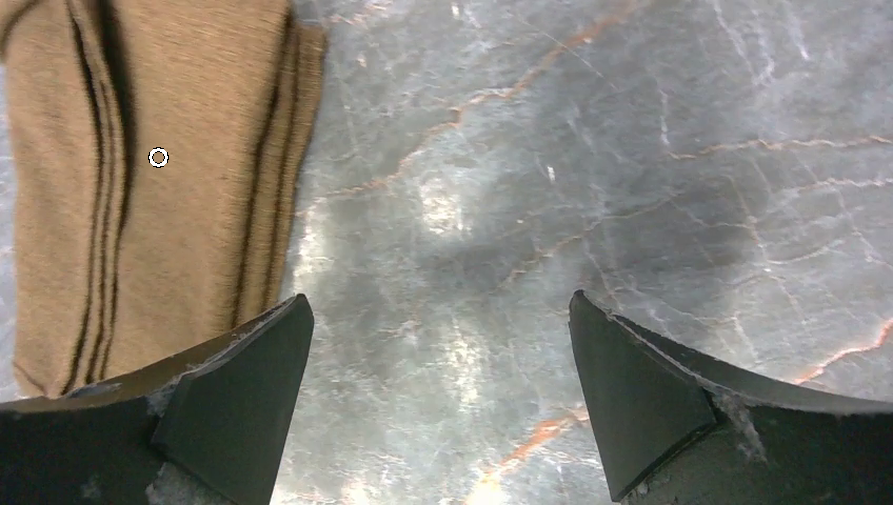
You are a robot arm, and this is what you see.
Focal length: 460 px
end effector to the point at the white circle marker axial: 90 millimeters
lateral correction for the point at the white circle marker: Left: 135 millimeters
